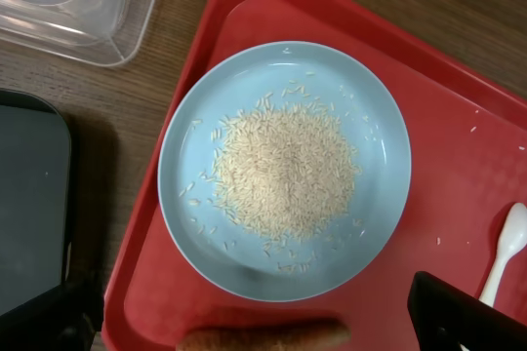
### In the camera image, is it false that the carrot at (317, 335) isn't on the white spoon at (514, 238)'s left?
Yes

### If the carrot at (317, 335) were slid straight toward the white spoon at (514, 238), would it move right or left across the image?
Right

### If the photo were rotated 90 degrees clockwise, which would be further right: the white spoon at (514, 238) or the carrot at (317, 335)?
The white spoon

